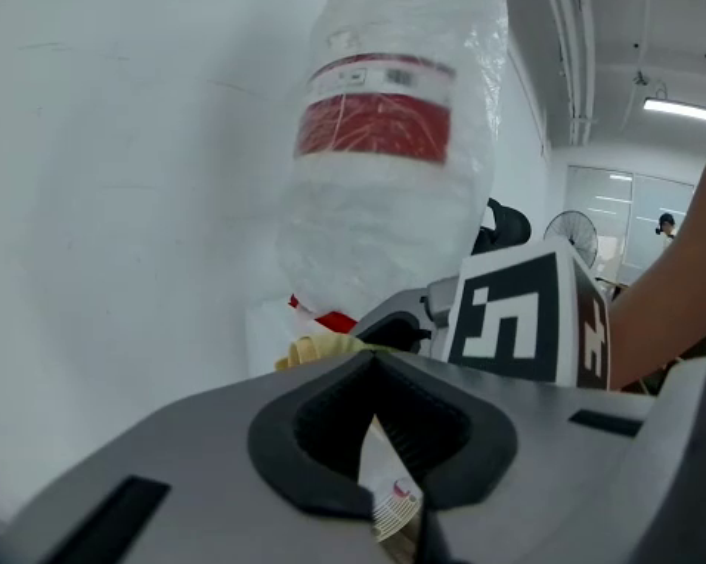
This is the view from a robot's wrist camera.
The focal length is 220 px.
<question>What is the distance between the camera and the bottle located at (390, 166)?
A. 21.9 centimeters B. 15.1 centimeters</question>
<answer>B</answer>
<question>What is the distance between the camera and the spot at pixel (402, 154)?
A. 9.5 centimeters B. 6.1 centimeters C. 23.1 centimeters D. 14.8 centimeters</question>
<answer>D</answer>
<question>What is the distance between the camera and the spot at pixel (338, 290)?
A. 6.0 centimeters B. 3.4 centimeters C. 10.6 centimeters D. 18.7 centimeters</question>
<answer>D</answer>
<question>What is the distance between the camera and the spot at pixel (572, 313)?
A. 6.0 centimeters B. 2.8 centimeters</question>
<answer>A</answer>
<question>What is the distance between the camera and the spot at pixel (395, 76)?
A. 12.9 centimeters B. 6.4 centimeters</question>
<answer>A</answer>
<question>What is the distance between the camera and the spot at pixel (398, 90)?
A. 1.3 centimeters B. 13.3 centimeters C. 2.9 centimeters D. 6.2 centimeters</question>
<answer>B</answer>
